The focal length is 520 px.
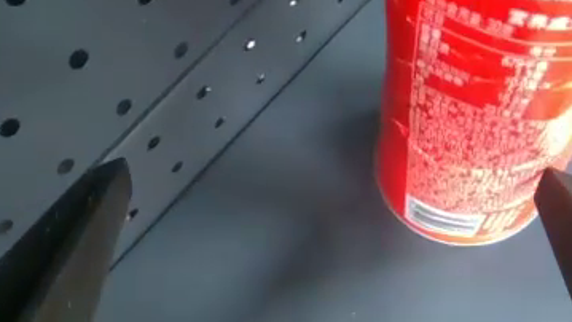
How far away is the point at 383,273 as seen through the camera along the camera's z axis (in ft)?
0.63

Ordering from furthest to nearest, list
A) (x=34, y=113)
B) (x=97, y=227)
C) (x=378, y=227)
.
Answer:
1. (x=378, y=227)
2. (x=34, y=113)
3. (x=97, y=227)

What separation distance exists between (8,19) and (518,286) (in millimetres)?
175

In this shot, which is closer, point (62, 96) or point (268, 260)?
point (62, 96)

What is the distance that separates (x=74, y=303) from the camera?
9.2 centimetres

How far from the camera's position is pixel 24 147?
144mm

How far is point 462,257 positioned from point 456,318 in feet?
0.07

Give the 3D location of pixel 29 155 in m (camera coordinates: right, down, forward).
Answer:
(-0.072, -0.001, 0.148)

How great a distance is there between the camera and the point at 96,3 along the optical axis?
0.13 meters

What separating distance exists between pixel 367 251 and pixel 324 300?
2.5 cm

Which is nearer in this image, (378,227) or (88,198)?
(88,198)

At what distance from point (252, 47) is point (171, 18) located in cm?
4.5

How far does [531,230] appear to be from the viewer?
189mm

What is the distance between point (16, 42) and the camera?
123 mm

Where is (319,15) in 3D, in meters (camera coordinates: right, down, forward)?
(0.014, -0.058, 0.216)

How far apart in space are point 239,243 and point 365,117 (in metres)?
0.07

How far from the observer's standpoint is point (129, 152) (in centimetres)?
17.7

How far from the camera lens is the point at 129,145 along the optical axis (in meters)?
0.18

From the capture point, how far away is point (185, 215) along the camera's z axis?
21.3 centimetres

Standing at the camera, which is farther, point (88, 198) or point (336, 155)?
point (336, 155)

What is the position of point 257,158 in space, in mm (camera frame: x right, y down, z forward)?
(-12, -1, 218)

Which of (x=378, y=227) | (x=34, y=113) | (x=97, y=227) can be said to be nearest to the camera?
(x=97, y=227)

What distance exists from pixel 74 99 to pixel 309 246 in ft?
0.33
